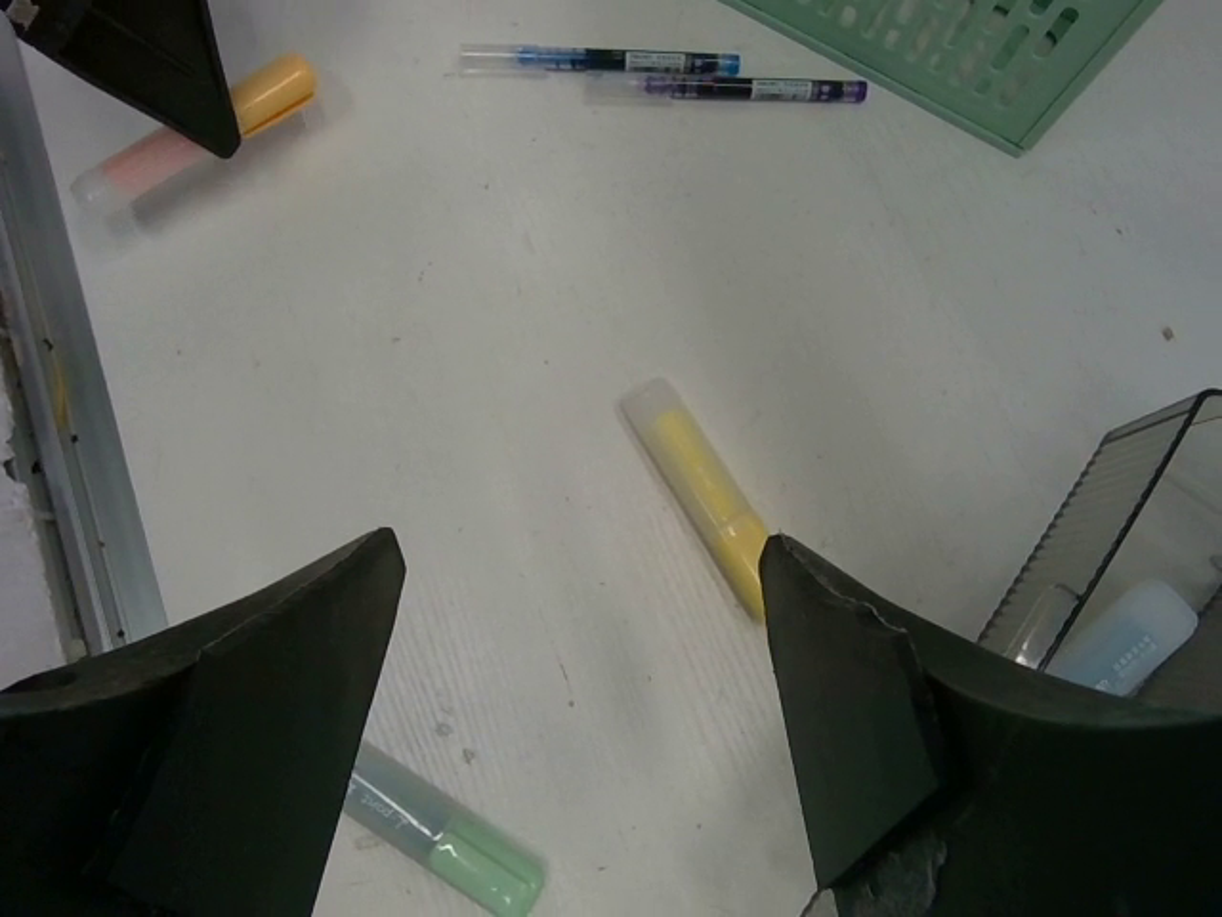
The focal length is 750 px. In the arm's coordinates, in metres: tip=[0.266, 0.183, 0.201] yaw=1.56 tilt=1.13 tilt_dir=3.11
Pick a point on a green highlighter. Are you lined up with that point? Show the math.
Green highlighter: at (396, 803)
Where the gripper would land if lowered vertically: (585, 609)
Error right in the image ≈ -0.078 m
Error up in the image ≈ -0.080 m
Image right, in the arm's axes = (cos(yaw), sin(yaw)) = (cos(1.56), sin(1.56)) = (0.011, 1.000)
Image up, in the arm's axes = (-sin(yaw), cos(yaw)) = (-1.000, 0.011)
Move = error right * image right + error up * image up = -0.078 * (0.011, 1.000) + (-0.080) * (-1.000, 0.011) = (0.079, -0.079) m
New position = tip + move = (0.266, 0.183) + (0.079, -0.079) = (0.345, 0.104) m
Length of the move = sqrt(0.079^2 + (-0.079)^2) = 0.112 m
Lined up (within 0.02 m)? 0.112 >= 0.02, so no
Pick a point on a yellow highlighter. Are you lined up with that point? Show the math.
Yellow highlighter: at (715, 505)
Where the gripper would land if lowered vertically: (585, 609)
Error right in the image ≈ 0.056 m
Error up in the image ≈ 0.044 m
Image right, in the arm's axes = (cos(yaw), sin(yaw)) = (cos(1.56), sin(1.56)) = (0.011, 1.000)
Image up, in the arm's axes = (-sin(yaw), cos(yaw)) = (-1.000, 0.011)
Move = error right * image right + error up * image up = 0.056 * (0.011, 1.000) + 0.044 * (-1.000, 0.011) = (-0.043, 0.056) m
New position = tip + move = (0.266, 0.183) + (-0.043, 0.056) = (0.223, 0.239) m
Length of the move = sqrt((-0.043)^2 + 0.056^2) = 0.071 m
Lined up (within 0.02 m)? 0.071 >= 0.02, so no
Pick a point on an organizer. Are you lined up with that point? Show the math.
Organizer: at (999, 67)
Where the gripper would land if lowered vertically: (585, 609)
Error right in the image ≈ 0.184 m
Error up in the image ≈ 0.239 m
Image right, in the arm's axes = (cos(yaw), sin(yaw)) = (cos(1.56), sin(1.56)) = (0.011, 1.000)
Image up, in the arm's axes = (-sin(yaw), cos(yaw)) = (-1.000, 0.011)
Move = error right * image right + error up * image up = 0.184 * (0.011, 1.000) + 0.239 * (-1.000, 0.011) = (-0.237, 0.187) m
New position = tip + move = (0.266, 0.183) + (-0.237, 0.187) = (0.029, 0.370) m
Length of the move = sqrt((-0.237)^2 + 0.187^2) = 0.302 m
Lined up (within 0.02 m)? 0.302 >= 0.02, so no
